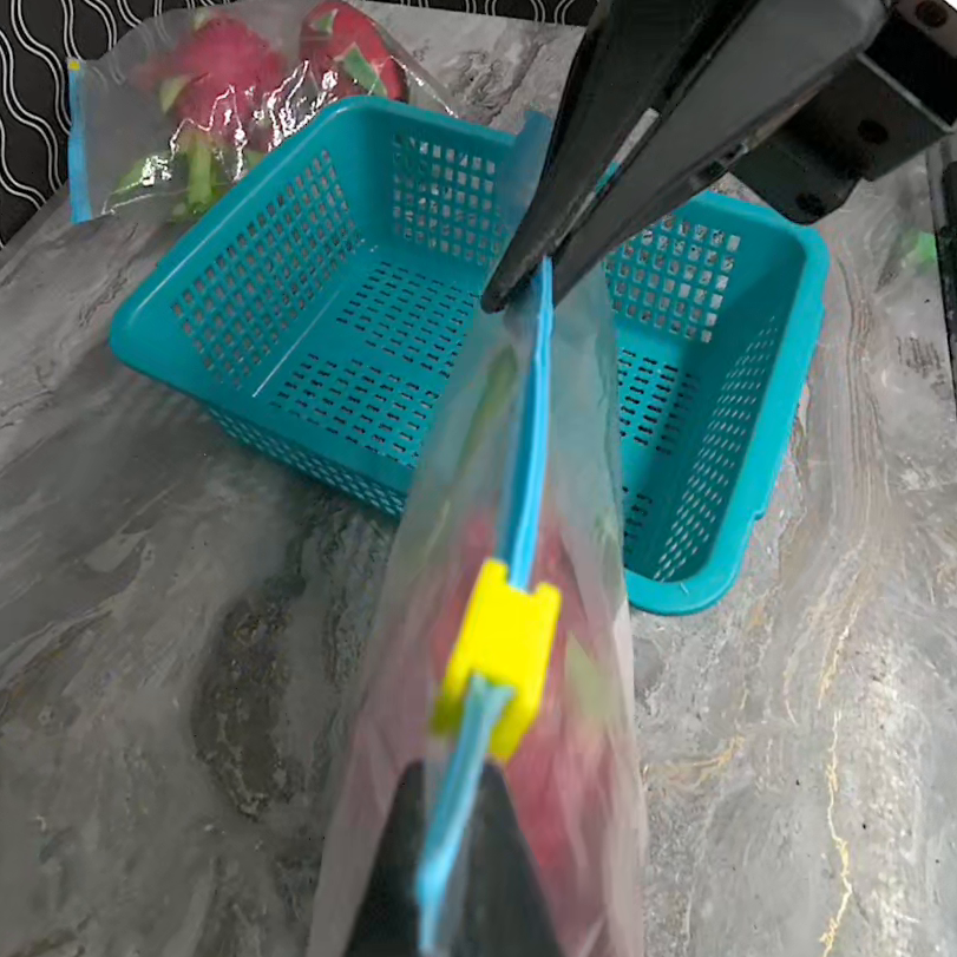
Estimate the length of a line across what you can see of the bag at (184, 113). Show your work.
Real size ≈ 26.7 cm
Edge pixels: (68, 162), (382, 32)
Size in pixels = √((382 - 68)² + (162 - 32)²) = 340 px
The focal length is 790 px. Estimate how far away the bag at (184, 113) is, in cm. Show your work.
Depth = focal length × real size / size in pixels = 790 × 26.7 / 340 = 62.0 cm
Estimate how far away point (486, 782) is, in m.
0.079
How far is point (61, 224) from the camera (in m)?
0.641
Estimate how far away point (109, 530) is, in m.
0.468
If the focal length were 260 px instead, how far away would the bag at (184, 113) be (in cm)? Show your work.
Depth = focal length × real size / size in pixels = 260 × 26.7 / 340 = 20.4 cm
